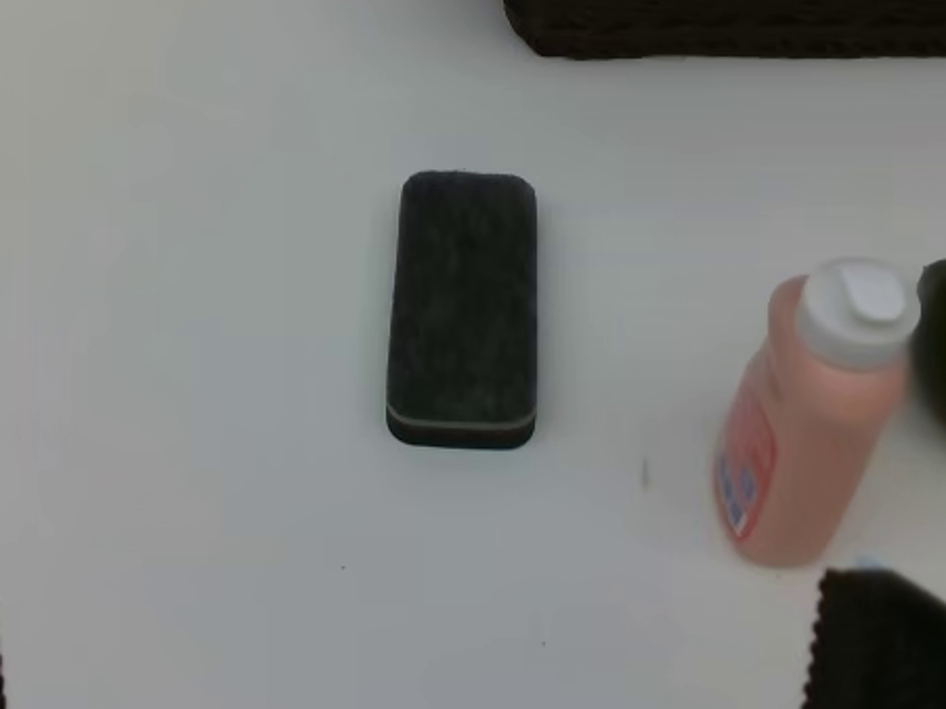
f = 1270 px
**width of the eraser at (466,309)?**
0.049 m

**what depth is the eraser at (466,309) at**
0.440 m

